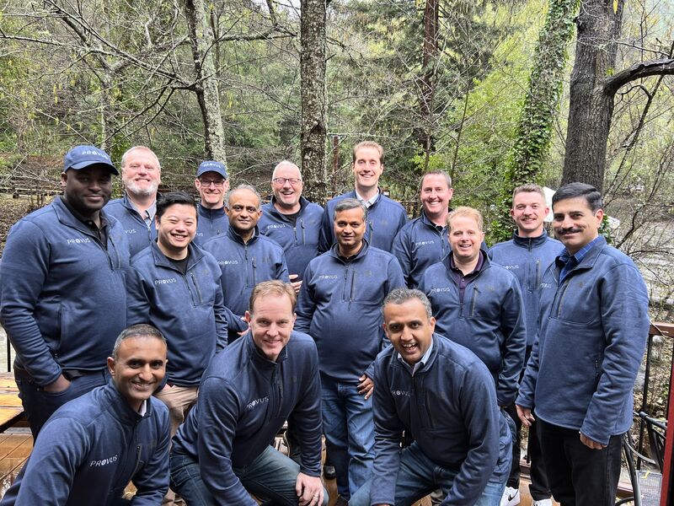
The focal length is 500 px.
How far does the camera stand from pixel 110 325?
8.98 ft

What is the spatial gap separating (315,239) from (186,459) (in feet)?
6.61

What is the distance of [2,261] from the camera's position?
253 centimetres

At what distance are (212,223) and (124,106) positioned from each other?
4.77 metres

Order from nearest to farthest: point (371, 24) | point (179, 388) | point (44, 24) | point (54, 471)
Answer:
1. point (54, 471)
2. point (179, 388)
3. point (44, 24)
4. point (371, 24)

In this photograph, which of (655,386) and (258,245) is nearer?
(258,245)

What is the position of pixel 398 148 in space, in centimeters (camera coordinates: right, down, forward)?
(161, -273, 1313)

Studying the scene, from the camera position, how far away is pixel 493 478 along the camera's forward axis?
2.67 meters

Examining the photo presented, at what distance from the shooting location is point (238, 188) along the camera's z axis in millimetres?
3727

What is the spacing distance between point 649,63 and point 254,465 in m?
6.77

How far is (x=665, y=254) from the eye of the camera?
9438 mm

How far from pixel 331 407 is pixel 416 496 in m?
0.83

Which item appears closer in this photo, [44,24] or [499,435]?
[499,435]

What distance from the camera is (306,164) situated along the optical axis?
5.36 m

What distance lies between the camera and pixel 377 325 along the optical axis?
3.34 m

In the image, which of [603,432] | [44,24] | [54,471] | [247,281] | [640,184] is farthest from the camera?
[640,184]

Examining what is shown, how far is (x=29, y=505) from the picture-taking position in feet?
6.39

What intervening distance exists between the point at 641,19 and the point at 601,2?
101 cm

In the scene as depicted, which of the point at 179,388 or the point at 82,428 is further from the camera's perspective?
the point at 179,388

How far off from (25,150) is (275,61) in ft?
20.1

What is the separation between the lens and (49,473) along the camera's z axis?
197 cm

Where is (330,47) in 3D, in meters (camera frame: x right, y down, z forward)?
(-0.13, -4.29, 10.55)

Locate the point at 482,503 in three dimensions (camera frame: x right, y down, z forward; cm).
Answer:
(75, 129, 261)
